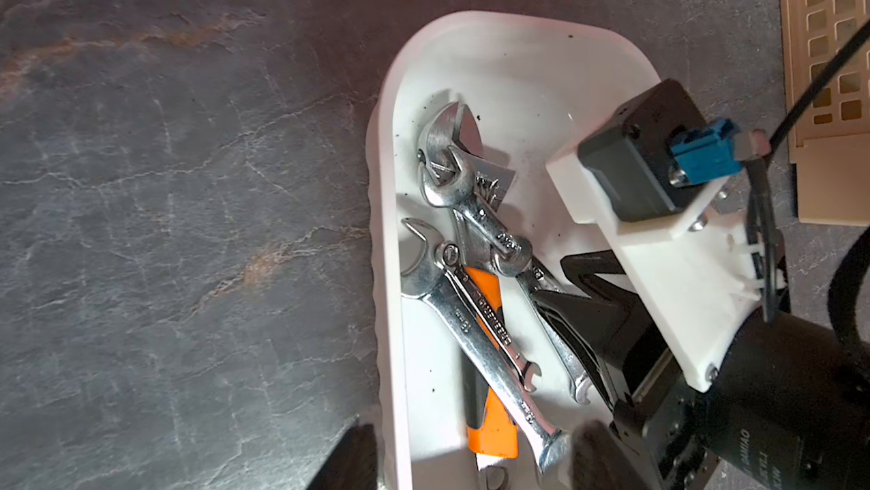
[request] In the approach direction, what's the distance between the fingertips and the broad silver open-end spanner @ column 428, row 286? Report lengths in m. Leave out the unit.
[reply] 0.121
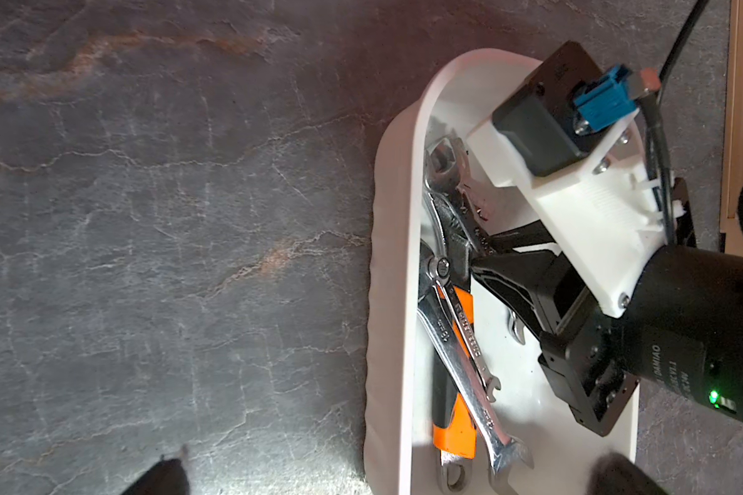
[request] In the approach direction, what's the distance between the fingertips and the broad silver open-end spanner @ column 504, row 449? Report lengths in m. Leave out the unit.
[reply] 0.115
